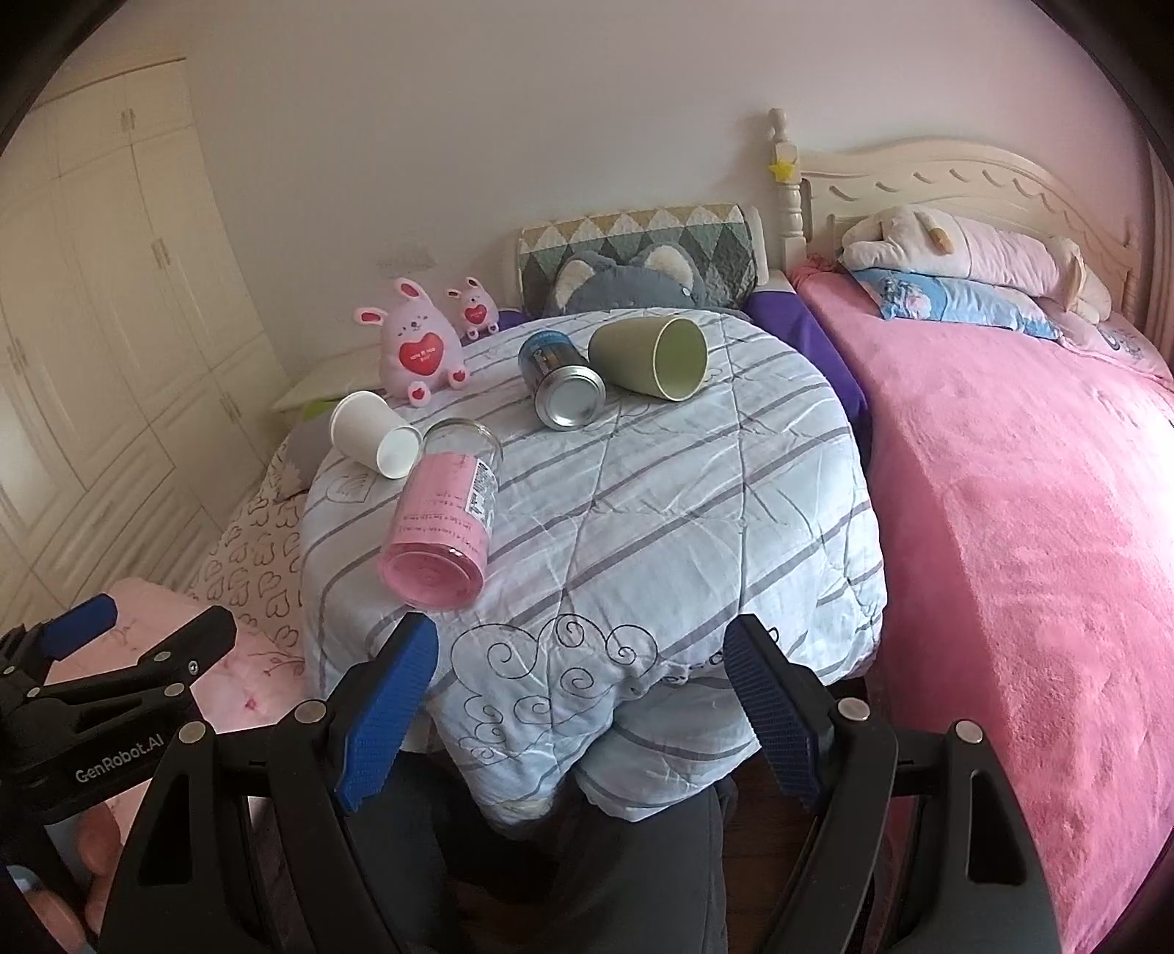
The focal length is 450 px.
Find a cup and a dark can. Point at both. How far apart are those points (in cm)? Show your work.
Cup: pixel (658, 356), depth ≈ 39.0 cm
Dark can: pixel (569, 392), depth ≈ 38.6 cm
Gap across the image ≈ 8.8 cm
Depth gap = 39.0 - 38.6 = 0.4 cm
Straight-line distance = sqrt(gap across the image^2 + depth gap^2) = sqrt(8.8^2 + 0.4^2) = 8.8 cm
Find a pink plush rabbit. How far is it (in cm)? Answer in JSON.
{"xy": [422, 346], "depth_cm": 51.0}
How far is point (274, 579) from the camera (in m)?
1.011
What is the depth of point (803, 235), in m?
1.046
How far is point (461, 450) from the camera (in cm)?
33.6
